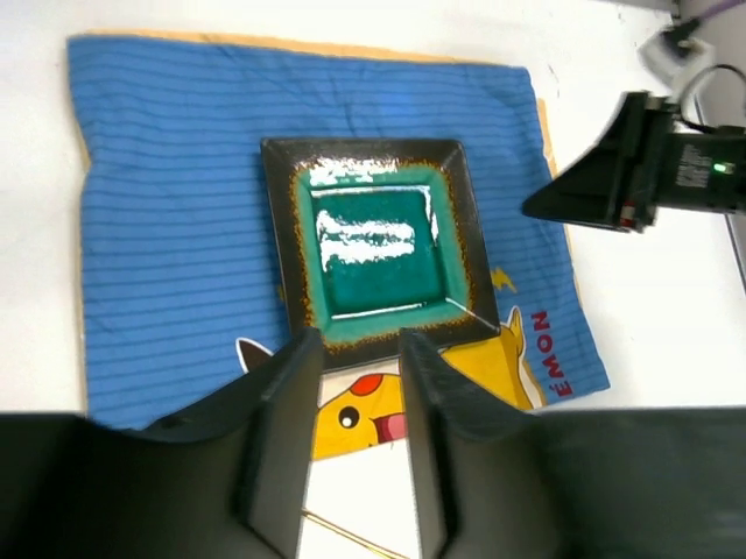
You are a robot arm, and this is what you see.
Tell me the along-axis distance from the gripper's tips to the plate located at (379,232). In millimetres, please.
229 millimetres

